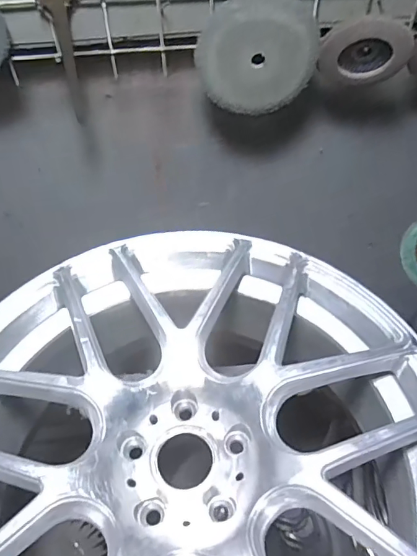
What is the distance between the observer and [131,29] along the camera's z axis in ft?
1.536

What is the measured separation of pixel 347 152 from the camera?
0.673 meters

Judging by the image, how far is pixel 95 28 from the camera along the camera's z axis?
1.521 feet

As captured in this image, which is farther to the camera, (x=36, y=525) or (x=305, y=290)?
(x=305, y=290)

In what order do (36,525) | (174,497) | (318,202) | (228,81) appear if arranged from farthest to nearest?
(318,202), (228,81), (174,497), (36,525)

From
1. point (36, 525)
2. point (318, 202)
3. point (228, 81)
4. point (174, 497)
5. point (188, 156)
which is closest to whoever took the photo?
point (36, 525)

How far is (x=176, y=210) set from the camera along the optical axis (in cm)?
73.1

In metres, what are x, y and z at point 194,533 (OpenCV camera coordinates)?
(-0.013, 0.233, 0.423)

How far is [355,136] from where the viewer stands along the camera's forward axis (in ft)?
2.135

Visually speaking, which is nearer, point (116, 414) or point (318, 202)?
point (116, 414)

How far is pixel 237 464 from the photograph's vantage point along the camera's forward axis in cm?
45.3

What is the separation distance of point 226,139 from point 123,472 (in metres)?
0.426

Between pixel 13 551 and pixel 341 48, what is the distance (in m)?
0.556

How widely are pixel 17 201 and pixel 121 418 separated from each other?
1.305ft

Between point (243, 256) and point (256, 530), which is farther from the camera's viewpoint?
point (243, 256)

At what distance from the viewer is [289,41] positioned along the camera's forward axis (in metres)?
0.475

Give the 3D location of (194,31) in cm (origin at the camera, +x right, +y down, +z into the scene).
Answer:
(-1.4, -24.9, 46.9)

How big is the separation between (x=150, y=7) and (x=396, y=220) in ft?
1.654

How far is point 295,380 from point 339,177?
1.223 ft

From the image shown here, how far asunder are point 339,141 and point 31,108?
409mm

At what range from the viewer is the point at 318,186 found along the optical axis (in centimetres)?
71.8

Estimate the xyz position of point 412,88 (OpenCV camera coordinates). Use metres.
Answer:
(0.252, -0.234, 0.573)

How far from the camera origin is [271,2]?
448 millimetres
